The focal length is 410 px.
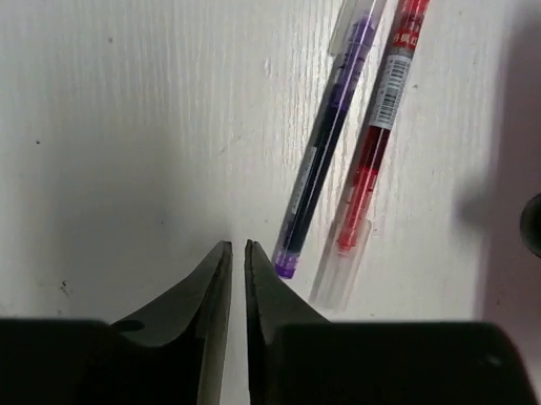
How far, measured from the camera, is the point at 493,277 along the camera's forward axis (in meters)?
0.196

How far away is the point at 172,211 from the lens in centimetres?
17.8

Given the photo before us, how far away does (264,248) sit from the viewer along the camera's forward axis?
0.184 metres

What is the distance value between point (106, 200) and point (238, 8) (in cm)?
9.8

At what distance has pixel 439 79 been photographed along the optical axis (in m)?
0.179

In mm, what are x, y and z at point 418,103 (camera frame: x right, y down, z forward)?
(64, -43, 180)

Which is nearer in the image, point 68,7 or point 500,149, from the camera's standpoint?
point 68,7

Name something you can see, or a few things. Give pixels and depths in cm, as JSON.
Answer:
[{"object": "purple pen", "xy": [324, 148], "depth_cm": 17.4}, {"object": "red pen", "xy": [377, 131], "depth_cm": 17.4}]

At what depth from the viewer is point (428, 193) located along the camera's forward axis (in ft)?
0.612

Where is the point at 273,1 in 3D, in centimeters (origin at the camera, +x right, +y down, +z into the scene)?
(0.1, -8.2, 16.7)

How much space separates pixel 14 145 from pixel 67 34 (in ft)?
0.169

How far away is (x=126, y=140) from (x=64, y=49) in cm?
4.3

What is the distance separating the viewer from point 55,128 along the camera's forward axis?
0.168 metres

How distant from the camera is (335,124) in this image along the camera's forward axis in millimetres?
173

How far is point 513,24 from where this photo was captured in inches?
6.99

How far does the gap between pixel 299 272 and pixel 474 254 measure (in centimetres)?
8.2

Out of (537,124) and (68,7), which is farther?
(537,124)

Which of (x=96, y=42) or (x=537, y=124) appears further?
(x=537, y=124)
